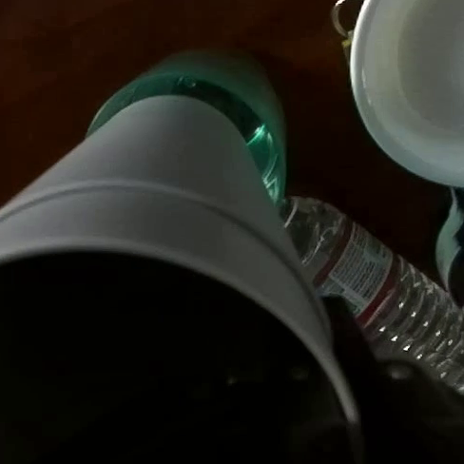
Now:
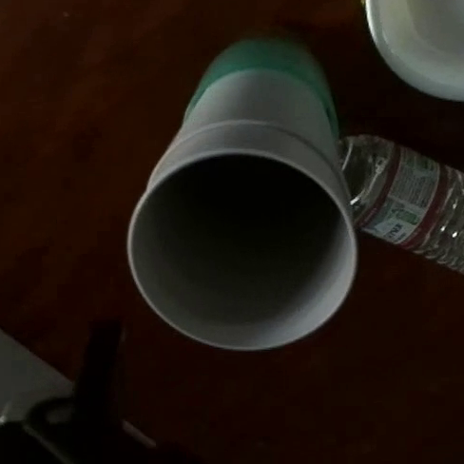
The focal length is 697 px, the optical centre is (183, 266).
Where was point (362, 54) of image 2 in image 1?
[331, 105]
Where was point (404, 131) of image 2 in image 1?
[360, 205]
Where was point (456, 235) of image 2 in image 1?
[396, 339]
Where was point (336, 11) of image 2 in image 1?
[312, 49]
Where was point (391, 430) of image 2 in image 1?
out of view
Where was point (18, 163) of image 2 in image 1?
out of view
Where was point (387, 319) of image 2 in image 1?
hidden
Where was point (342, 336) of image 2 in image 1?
hidden
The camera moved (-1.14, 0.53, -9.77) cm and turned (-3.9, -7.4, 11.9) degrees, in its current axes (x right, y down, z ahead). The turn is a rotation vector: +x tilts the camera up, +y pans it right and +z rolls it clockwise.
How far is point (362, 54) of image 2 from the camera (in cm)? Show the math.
Match in image 1: (331, 105)
Lens distortion: small
Corrected for the turn = (331, 105) rotated by (3.9, 7.4, -11.9) degrees = (388, 10)
Parallax in y = 10 - 54 = -44 px
Pixels from centre = 10 - 266 = -256 px
Depth = (focal length · move down - pixels from centre · move ahead) / parallax = (697 · 0.53 - (-256) · (-9.77)) / (-44) = (369.41 - 2501.12) / (-44) = -2131.71 / (-44) = 48.4 cm
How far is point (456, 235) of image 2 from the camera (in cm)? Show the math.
Match in image 1: (396, 339)
Lens distortion: small
Corrected for the turn = (396, 339) rotated by (3.9, 7.4, -11.9) degrees = (504, 237)
Parallax in x = 504 - 456 = 48 px
Pixels from centre = 504 - 183 = 321 px
Depth = (focal length · move right - pixels from centre · move ahead) / parallax = (697 · (-1.14) - 321 · (-9.77)) / 48 = (-794.58 - (-3136.17)) / 48 = 2341.59 / 48 = 48.8 cm
